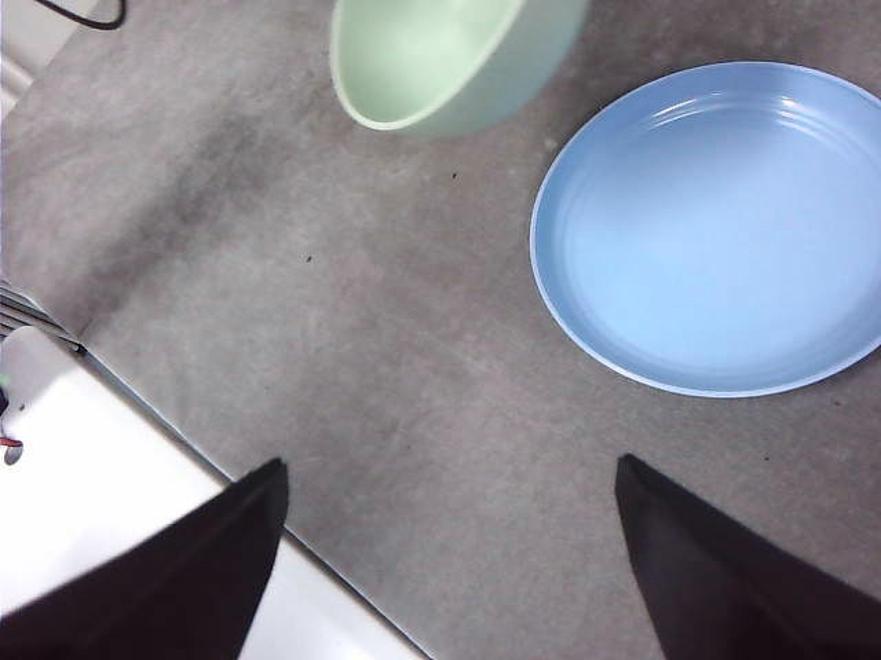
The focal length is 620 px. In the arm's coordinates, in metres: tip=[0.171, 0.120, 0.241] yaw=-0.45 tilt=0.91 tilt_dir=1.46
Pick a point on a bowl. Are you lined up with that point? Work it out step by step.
Bowl: at (442, 54)
Going straight down, the gripper lands at: (624, 577)
Error right in the image ≈ -0.057 m
Error up in the image ≈ 0.282 m
Image right, in the arm's axes = (cos(yaw), sin(yaw)) = (cos(-0.45), sin(-0.45)) = (0.900, -0.435)
Image up, in the arm's axes = (-sin(yaw), cos(yaw)) = (0.435, 0.900)
Move = error right × image right + error up × image up = -0.057 × (0.900, -0.435) + 0.282 × (0.435, 0.900) = (0.071, 0.279) m
Target = tip + move = (0.171, 0.120) + (0.071, 0.279) = (0.242, 0.399) m
Length of the move = √(0.071² + 0.279²) = 0.288 m
Lined up (within 0.02 m)? 0.288 ≥ 0.02, so no
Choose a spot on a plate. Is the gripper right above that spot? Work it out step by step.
Plate: at (716, 227)
Going straight down, the gripper lands at: (624, 577)
Error right in the image ≈ 0.073 m
Error up in the image ≈ 0.182 m
Image right, in the arm's axes = (cos(yaw), sin(yaw)) = (cos(-0.45), sin(-0.45)) = (0.900, -0.435)
Image up, in the arm's axes = (-sin(yaw), cos(yaw)) = (0.435, 0.900)
Move = error right × image right + error up × image up = 0.073 × (0.900, -0.435) + 0.182 × (0.435, 0.900) = (0.145, 0.132) m
Target = tip + move = (0.171, 0.120) + (0.145, 0.132) = (0.316, 0.252) m
Length of the move = √(0.145² + 0.132²) = 0.196 m
Lined up (within 0.02 m)? 0.196 ≥ 0.02, so no
